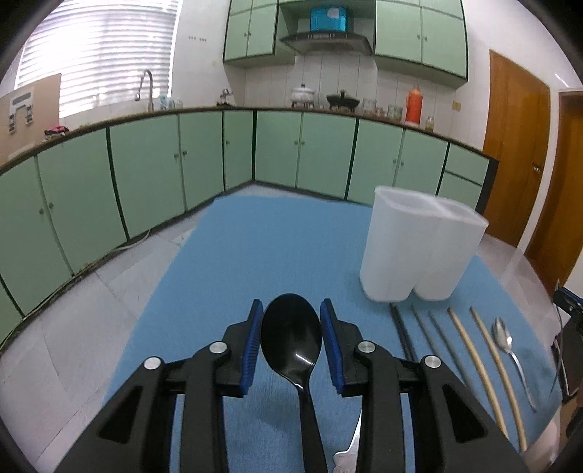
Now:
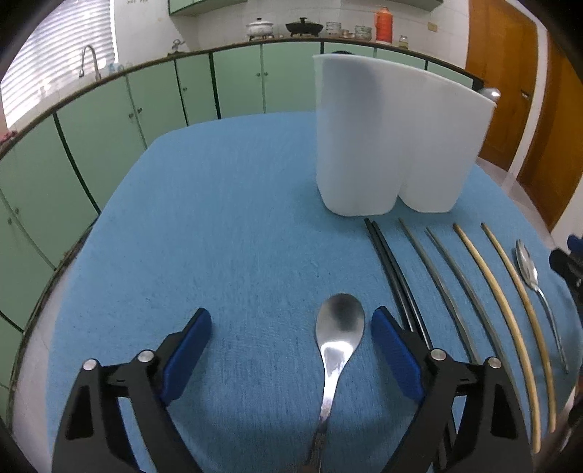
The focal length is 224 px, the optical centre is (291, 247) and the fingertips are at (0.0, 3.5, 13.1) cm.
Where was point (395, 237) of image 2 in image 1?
[408, 317]
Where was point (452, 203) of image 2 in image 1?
[449, 293]
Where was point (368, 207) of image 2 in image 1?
[393, 296]
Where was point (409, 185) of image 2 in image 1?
[421, 282]
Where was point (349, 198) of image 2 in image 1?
[382, 290]
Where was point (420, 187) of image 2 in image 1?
[428, 284]
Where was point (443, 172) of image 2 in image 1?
[444, 274]
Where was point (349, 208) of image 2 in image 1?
[381, 296]
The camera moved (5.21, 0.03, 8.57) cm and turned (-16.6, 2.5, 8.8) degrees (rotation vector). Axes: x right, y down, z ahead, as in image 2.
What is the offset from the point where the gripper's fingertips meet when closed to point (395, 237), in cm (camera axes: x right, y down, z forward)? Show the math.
Same point in image 1: (408, 317)
Lens distortion: too large to triangulate
Depth: about 16.1 cm
Right of the camera: about 8.1 cm
Down from the camera: about -0.8 cm
From the fingertips = (right, down, depth) - fingertips = (8.1, -0.8, 16.1) - (0.0, 3.5, 13.1) = (8.1, -4.3, 3.0) cm
Between the fingers? no
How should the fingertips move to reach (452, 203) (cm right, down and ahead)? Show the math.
Same point in image 1: (449, 293)
Lens distortion: too large to triangulate
Depth: about 17.4 cm
Right of the camera: about 15.7 cm
Down from the camera: about -4.4 cm
From the fingertips = (right, down, depth) - fingertips = (15.7, -4.4, 17.4) - (0.0, 3.5, 13.1) = (15.7, -7.9, 4.3) cm
Between the fingers? no
